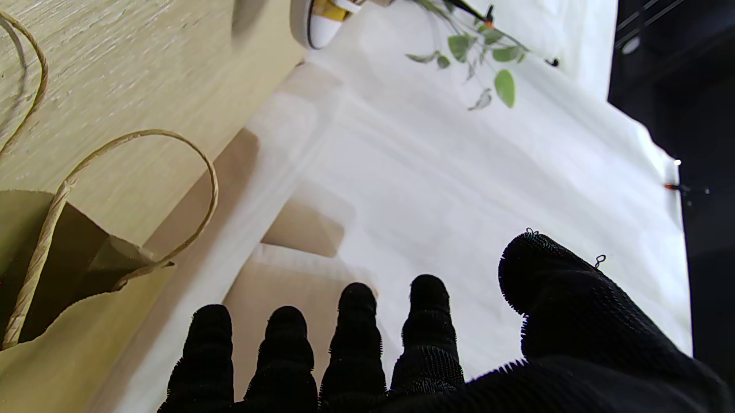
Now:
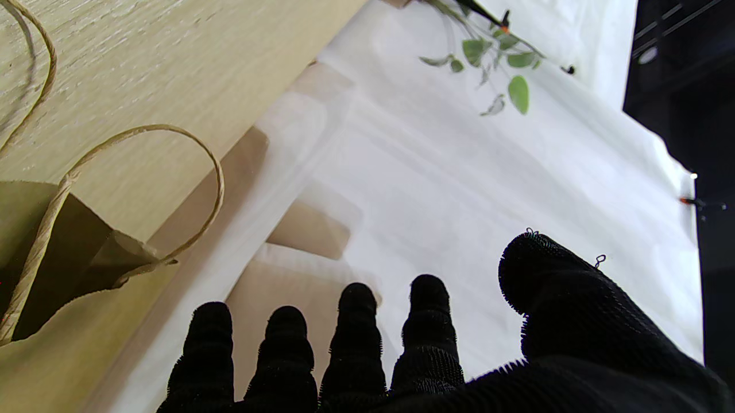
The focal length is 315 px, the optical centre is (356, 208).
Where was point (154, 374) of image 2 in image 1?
[154, 377]
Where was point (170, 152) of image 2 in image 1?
[162, 156]
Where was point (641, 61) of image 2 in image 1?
[624, 51]
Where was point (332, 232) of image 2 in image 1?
[326, 230]
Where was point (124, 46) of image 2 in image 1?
[113, 53]
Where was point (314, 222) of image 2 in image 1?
[308, 221]
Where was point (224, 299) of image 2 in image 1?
[222, 300]
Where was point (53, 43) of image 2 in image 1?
[43, 53]
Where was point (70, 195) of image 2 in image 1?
[67, 201]
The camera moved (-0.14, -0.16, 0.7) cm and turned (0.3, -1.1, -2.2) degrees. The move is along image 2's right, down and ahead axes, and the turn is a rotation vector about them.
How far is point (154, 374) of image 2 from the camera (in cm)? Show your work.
Match in image 1: (154, 377)
Lens distortion: small
Corrected for the turn = (154, 377) rotated by (-0.3, 1.1, 2.2) degrees = (156, 369)
Parallax in y = 369 - 374 = -5 px, too small to triangulate
Depth by eye ≈ 42.9 cm
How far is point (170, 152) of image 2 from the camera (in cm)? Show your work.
Match in image 1: (162, 156)
Lens distortion: small
Corrected for the turn = (162, 156) rotated by (-0.3, 1.1, 2.2) degrees = (172, 151)
Parallax in x = 172 - 170 = 2 px, too small to triangulate
Depth by eye ≈ 37.1 cm
